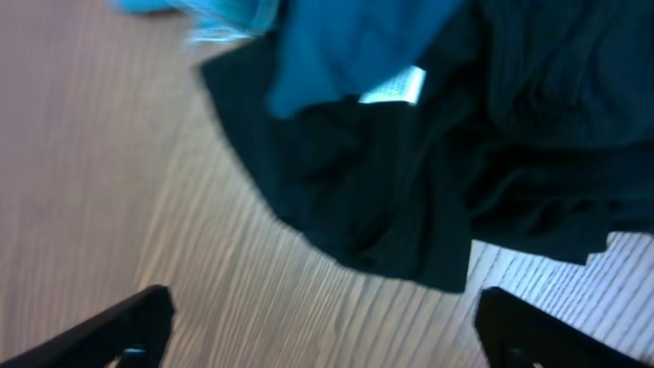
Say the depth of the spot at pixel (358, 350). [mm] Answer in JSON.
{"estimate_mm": 263}
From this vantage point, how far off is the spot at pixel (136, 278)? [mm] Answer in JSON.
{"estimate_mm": 289}
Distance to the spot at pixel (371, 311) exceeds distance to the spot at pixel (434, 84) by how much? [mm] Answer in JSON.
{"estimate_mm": 60}
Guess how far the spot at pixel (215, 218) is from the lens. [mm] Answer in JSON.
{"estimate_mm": 265}
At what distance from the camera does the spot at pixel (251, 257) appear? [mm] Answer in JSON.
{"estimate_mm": 265}
